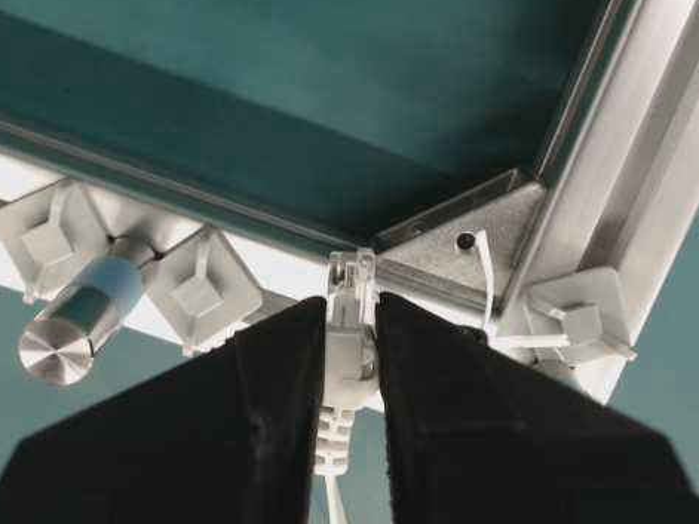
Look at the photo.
Could you estimate how far point (6, 514) is from the camera? No need to be exact. -> 7 centimetres.
Could you estimate how far point (106, 333) is from the camera? No need to be exact. -> 16 centimetres.
Could you estimate how far point (619, 342) is from the camera? No need to be exact. -> 20 centimetres.
Could you estimate how far point (342, 244) is from the camera? No need to be exact. -> 22 centimetres.
